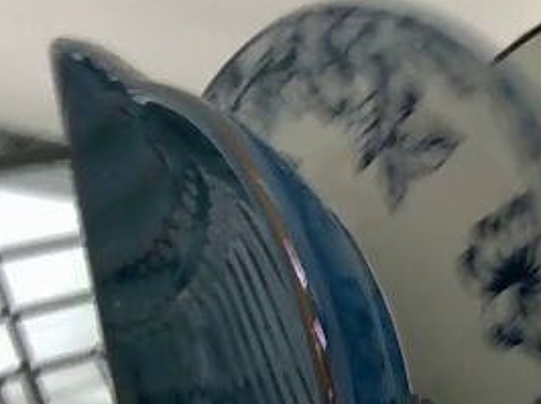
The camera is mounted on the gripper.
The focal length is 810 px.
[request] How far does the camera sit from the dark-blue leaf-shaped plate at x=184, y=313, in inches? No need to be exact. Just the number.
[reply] 8
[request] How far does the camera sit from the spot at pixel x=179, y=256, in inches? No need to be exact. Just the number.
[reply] 8
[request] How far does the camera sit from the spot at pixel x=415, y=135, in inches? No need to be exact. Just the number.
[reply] 8
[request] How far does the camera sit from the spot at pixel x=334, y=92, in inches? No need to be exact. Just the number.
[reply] 9
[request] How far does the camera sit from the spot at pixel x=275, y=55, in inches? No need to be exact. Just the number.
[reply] 9
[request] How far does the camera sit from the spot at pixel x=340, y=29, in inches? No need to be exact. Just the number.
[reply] 8
